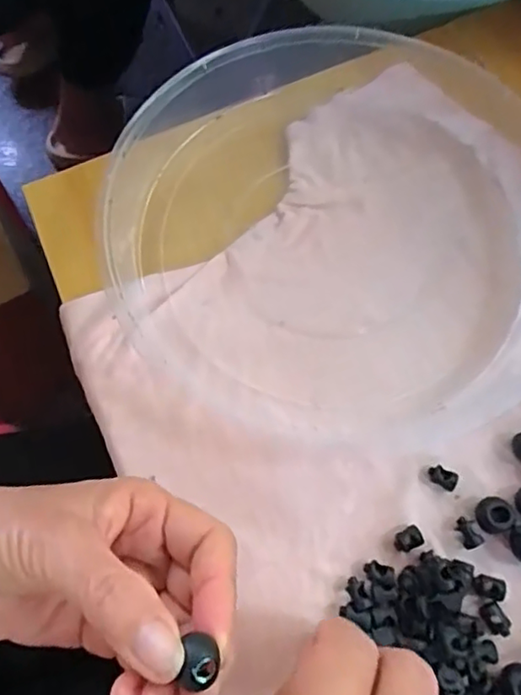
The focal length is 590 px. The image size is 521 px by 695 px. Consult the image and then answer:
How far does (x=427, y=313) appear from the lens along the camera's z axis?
31.3 centimetres

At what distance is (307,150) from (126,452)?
198 millimetres

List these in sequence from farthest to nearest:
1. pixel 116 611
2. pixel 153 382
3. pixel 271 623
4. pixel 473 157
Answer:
1. pixel 473 157
2. pixel 153 382
3. pixel 271 623
4. pixel 116 611

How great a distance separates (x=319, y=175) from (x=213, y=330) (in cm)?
11.3

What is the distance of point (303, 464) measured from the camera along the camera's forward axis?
283 mm

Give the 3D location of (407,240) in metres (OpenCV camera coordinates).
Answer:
(0.080, -0.061, 0.327)

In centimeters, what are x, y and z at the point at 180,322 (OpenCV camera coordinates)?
(-4.3, -1.5, 30.6)

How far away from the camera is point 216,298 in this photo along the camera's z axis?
0.311m

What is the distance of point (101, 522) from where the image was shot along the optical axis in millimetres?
231

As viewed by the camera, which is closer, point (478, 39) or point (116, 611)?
point (116, 611)

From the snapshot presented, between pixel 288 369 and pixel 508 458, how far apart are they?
10.9cm

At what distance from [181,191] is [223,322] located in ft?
0.283

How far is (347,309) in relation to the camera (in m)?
0.313

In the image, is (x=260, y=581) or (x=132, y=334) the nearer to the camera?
(x=260, y=581)

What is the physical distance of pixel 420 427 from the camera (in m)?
0.291

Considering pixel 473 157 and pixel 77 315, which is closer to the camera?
pixel 77 315

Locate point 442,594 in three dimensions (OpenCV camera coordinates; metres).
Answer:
(0.072, 0.098, 0.255)

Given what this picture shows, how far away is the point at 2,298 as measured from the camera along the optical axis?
0.578 meters

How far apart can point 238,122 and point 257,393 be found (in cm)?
16.9

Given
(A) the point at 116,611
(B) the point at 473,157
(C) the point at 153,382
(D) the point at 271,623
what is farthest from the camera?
(B) the point at 473,157

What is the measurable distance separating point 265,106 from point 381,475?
22.5cm

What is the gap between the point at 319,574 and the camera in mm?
270

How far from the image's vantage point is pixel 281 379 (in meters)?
0.298
